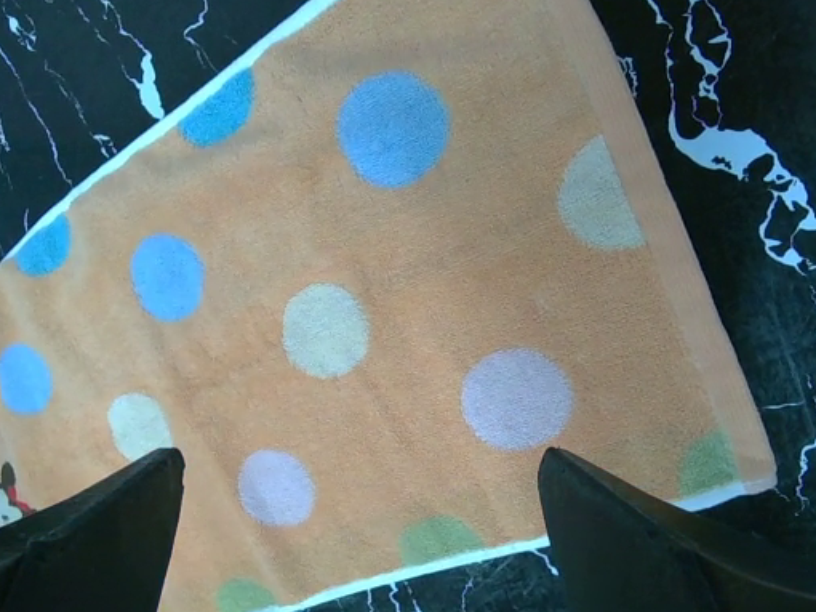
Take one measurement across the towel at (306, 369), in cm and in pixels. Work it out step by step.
Real size ≈ 25.5 cm
Endpoints: (229, 68), (363, 587)
Apparent size = √((363 - 229)² + (587 - 68)²) = 536 px
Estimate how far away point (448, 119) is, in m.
0.240
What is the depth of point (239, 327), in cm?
30.6
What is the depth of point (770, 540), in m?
0.245
